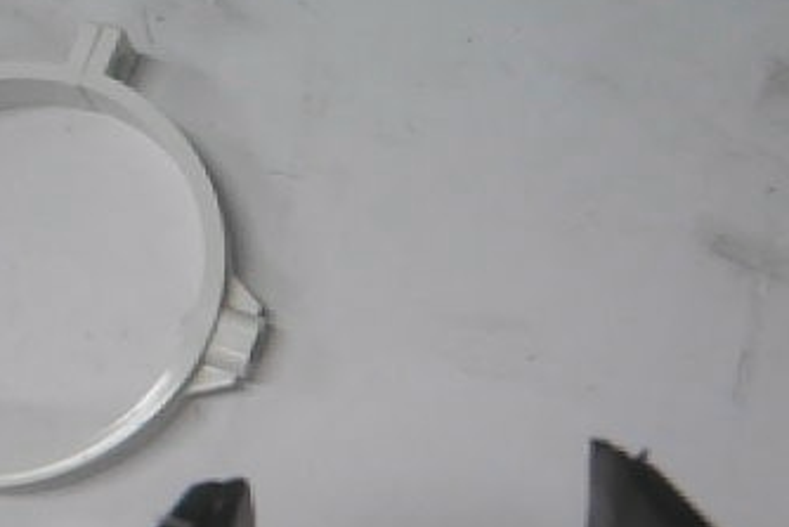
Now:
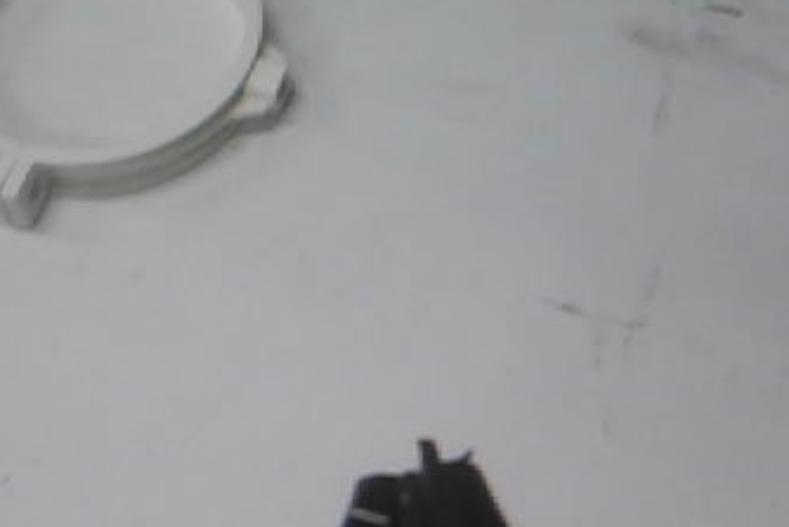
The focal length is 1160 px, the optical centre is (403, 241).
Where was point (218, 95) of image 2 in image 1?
[172, 368]
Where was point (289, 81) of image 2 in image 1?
[263, 327]
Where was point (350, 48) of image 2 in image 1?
[343, 263]
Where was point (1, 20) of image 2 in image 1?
out of view
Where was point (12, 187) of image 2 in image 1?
out of view
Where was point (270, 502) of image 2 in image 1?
out of view
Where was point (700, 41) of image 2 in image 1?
out of view
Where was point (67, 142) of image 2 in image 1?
out of view
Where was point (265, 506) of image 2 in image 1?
out of view
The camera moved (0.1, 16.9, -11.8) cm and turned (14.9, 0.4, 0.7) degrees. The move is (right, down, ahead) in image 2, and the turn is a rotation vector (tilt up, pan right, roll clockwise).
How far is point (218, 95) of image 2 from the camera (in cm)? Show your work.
Same point in image 1: (172, 368)
Lens distortion: small
With the camera's turn undone = (172, 368) rotated by (-14.9, -0.4, -0.7) degrees = (152, 693)
Parallax in y = 693 − 95 = 598 px
Pixels from centre = 693 − 241 = 452 px
Depth = (focal length × move down − pixels from centre × move ahead) / parallax = (1160 × 16.9 − 452 × (-11.8)) / 598 = (19604 − (-5333.6)) / 598 = 24937.6 / 598 = 41.7 cm
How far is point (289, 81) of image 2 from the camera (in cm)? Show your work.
Same point in image 1: (263, 327)
Lens distortion: small
With the camera's turn undone = (263, 327) rotated by (-14.9, -0.4, -0.7) degrees = (250, 646)
Parallax in y = 646 − 81 = 565 px
Pixels from centre = 646 − 241 = 405 px
Depth = (focal length × move down − pixels from centre × move ahead) / parallax = (1160 × 16.9 − 405 × (-11.8)) / 565 = (19604 − (-4779)) / 565 = 24383 / 565 = 43.2 cm
